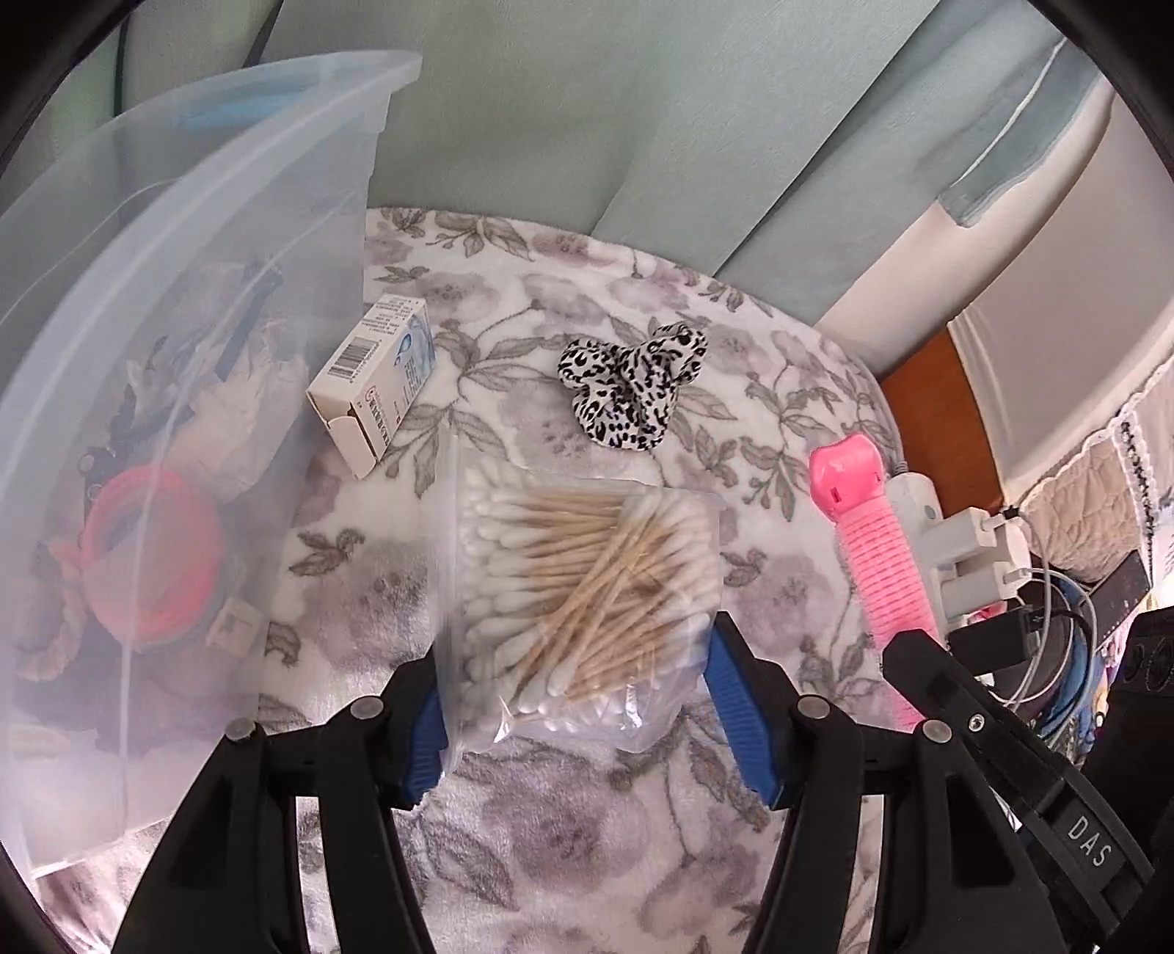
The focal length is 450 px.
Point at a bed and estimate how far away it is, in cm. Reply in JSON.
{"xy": [513, 844], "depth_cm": 14.6}
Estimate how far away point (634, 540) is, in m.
0.110
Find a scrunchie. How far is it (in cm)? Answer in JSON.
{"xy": [632, 384], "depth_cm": 22.3}
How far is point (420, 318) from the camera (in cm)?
19.5
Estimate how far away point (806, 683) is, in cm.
21.7
